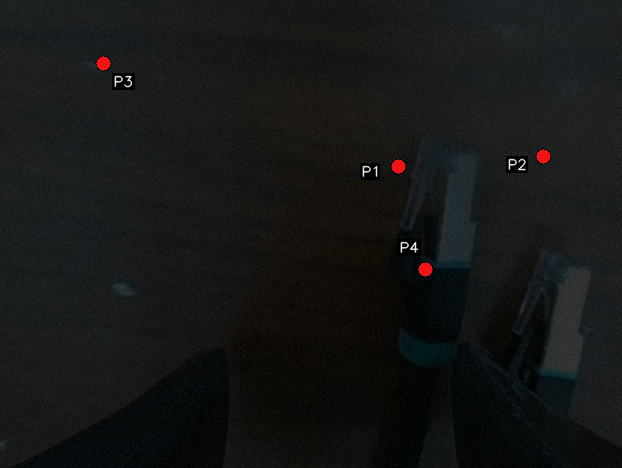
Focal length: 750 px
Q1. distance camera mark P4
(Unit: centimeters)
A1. 14.1 centimeters

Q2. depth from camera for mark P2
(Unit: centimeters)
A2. 14.5 centimeters

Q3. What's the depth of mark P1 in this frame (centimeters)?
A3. 14.6 centimeters

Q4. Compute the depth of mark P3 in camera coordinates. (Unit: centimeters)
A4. 14.3 centimeters

